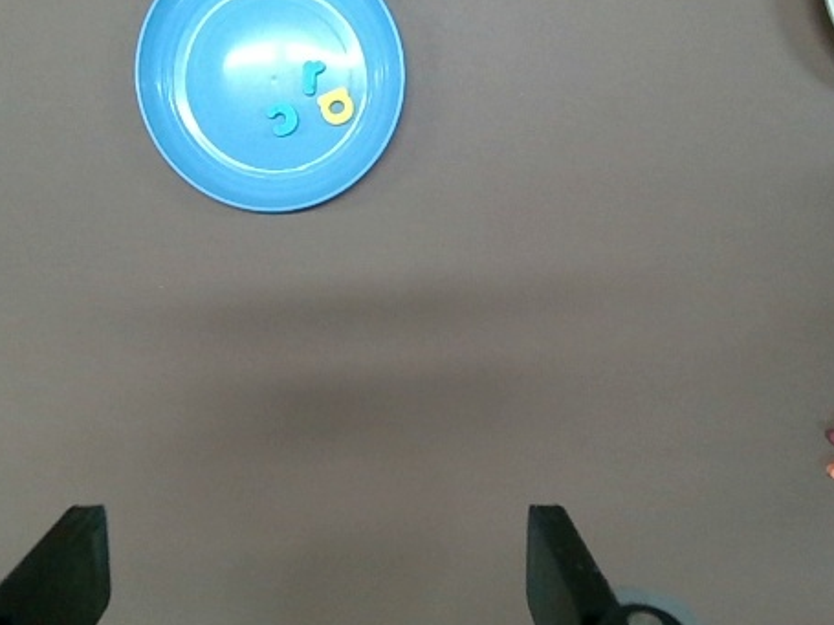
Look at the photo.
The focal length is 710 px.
**Robot, is the blue plate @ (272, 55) under 20 centimetres from your finger tips? Reply YES or NO.**
NO

